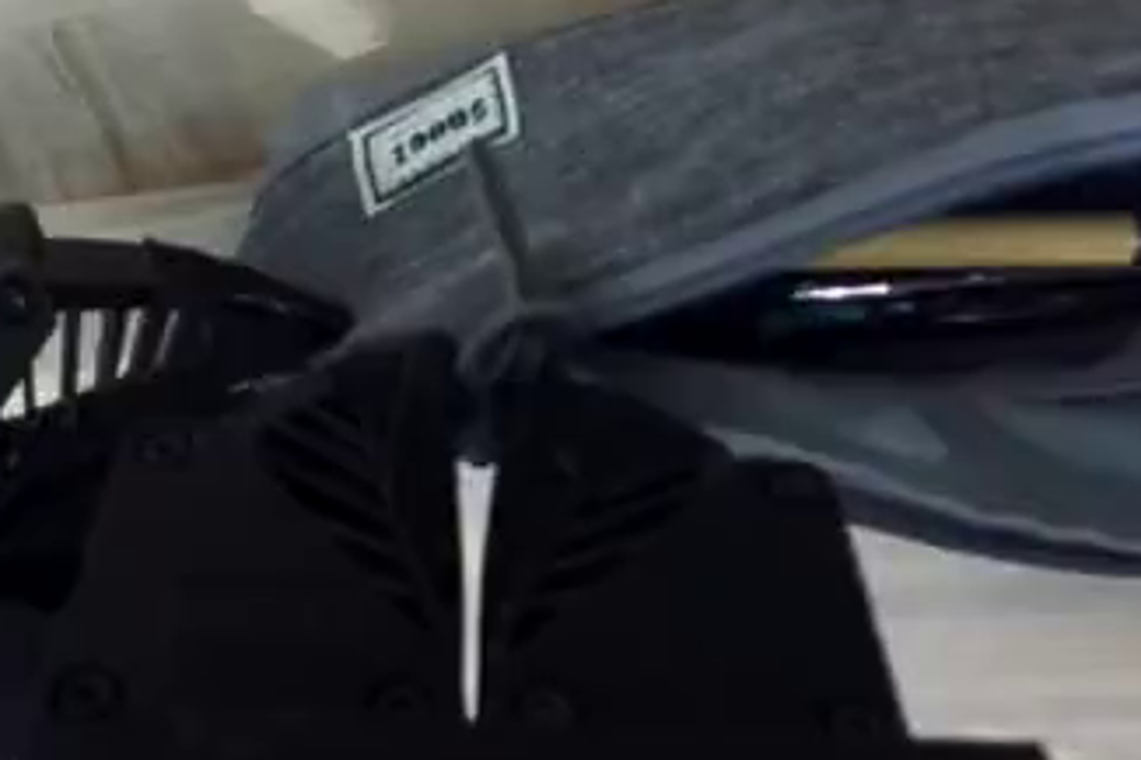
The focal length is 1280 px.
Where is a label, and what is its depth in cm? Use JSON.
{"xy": [411, 145], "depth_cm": 24.9}
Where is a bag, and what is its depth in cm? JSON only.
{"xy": [519, 197], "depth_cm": 22.8}
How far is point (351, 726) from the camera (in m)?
0.108
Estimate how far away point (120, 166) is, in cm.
30.8
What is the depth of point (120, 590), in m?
0.126
